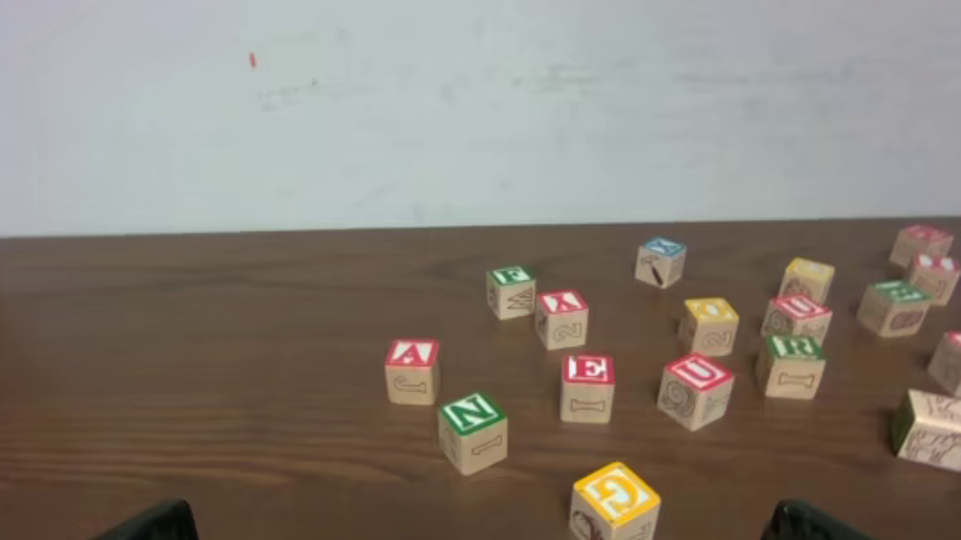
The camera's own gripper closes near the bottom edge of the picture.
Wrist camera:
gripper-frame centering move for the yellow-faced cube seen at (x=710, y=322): right: 15.9 cm / down: 10.1 cm
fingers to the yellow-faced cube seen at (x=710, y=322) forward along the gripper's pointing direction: 28.7 cm
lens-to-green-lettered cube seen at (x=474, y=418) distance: 31.9 cm
